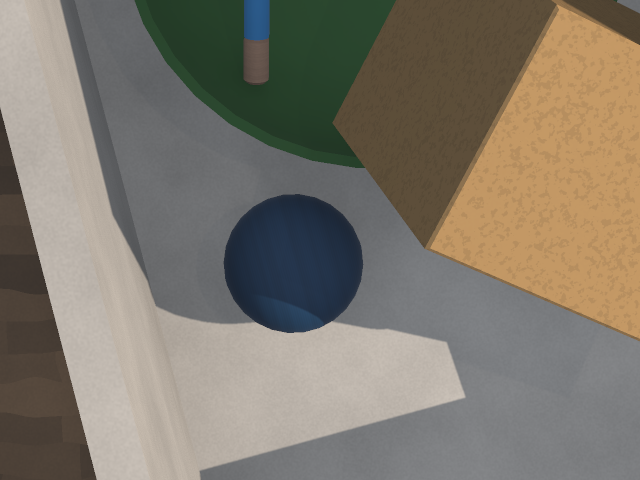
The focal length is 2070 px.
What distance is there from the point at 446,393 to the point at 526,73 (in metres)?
0.165

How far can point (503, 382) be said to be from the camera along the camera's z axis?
609mm

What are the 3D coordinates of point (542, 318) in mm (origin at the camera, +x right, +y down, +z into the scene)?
(66, 23, 611)

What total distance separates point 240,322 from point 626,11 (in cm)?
14.7

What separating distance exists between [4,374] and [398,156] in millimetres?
162

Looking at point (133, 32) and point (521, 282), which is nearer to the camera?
point (521, 282)

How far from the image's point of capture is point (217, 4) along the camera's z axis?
611mm

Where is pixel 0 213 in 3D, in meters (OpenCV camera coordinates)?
(-0.095, -0.008, 0.618)

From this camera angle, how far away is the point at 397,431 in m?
0.608

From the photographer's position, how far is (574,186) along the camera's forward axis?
479 mm

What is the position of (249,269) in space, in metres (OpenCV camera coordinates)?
(-0.020, 0.008, 0.578)

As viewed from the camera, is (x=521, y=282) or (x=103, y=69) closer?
(x=521, y=282)

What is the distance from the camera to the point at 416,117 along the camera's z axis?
512 millimetres

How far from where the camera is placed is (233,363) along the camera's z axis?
2.002ft

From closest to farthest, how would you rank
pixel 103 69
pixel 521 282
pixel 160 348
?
pixel 521 282, pixel 160 348, pixel 103 69

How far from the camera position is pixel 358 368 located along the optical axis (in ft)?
2.000

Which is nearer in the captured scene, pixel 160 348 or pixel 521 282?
pixel 521 282

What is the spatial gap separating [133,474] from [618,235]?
129 mm

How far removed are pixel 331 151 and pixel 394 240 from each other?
4.5 cm

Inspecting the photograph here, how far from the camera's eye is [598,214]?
483 mm

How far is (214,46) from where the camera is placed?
1.978 feet

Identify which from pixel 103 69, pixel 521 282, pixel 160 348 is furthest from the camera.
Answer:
pixel 103 69

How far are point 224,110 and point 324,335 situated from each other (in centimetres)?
7.7
